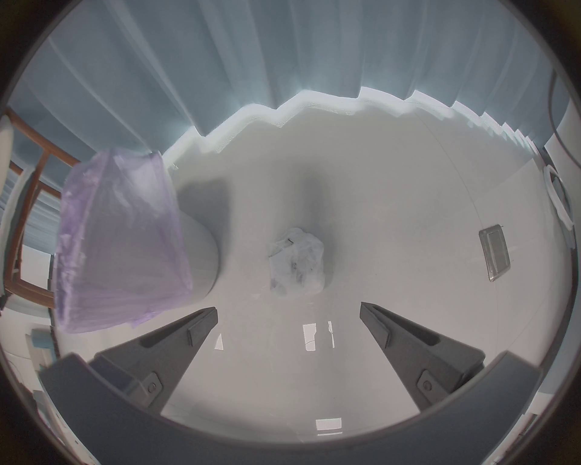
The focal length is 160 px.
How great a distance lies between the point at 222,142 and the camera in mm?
405

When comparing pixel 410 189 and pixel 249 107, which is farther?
pixel 249 107

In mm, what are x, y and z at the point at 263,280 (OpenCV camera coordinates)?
(-48, 84, 269)

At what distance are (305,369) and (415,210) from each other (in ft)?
1.182

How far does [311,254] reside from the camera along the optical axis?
0.223m

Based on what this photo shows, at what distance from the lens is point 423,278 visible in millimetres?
223

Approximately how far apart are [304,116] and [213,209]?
36.2 centimetres

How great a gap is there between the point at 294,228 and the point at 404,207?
0.729 ft

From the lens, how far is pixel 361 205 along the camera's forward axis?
27.9 cm

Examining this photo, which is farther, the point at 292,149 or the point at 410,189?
the point at 292,149

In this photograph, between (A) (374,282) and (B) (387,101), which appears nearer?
(A) (374,282)

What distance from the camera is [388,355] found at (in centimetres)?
6.0

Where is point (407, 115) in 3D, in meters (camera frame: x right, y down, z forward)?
(0.358, -0.356, 0.335)

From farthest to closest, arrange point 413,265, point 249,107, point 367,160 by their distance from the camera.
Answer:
point 249,107 > point 367,160 > point 413,265

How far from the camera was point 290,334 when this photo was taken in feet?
0.773

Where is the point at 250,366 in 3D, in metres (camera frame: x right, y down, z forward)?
(-0.074, 0.248, 0.231)

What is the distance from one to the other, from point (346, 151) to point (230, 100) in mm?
385

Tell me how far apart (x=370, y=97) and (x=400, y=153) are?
266mm

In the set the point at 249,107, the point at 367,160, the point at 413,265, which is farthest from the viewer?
the point at 249,107

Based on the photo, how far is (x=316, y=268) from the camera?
22.4cm

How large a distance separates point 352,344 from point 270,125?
54.9cm

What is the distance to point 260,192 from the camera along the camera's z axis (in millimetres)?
324

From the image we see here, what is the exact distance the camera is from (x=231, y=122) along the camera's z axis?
0.433 meters
